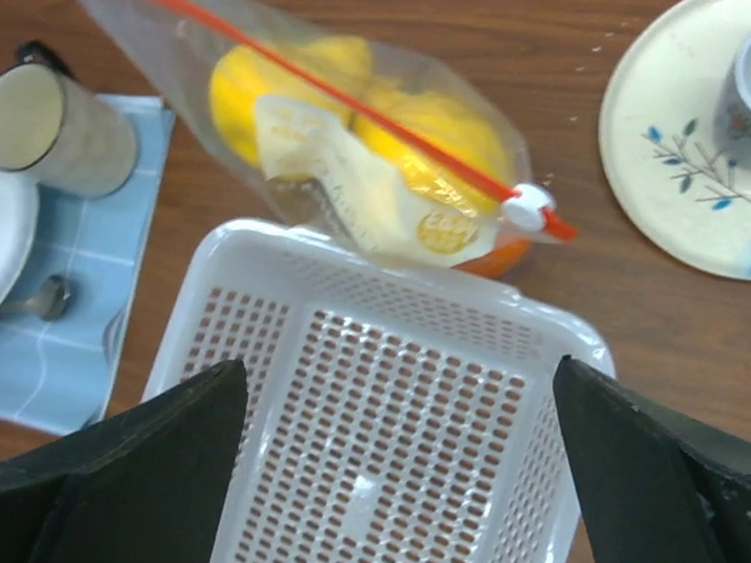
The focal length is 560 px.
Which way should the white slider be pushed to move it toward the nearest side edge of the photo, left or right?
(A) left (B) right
B
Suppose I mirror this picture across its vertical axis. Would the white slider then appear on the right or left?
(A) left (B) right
A
